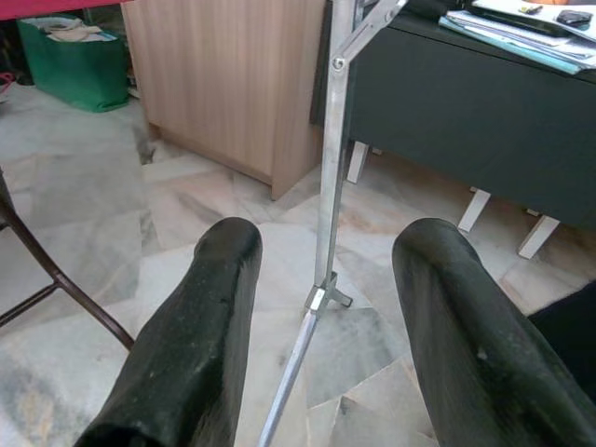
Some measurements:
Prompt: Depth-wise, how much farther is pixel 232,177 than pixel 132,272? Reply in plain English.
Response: 30.6 cm.

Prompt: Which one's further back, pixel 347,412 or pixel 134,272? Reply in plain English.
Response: It would be pixel 134,272.

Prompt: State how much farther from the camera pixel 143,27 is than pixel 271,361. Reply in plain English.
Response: Pixel 143,27 sits 25.3 cm further back.

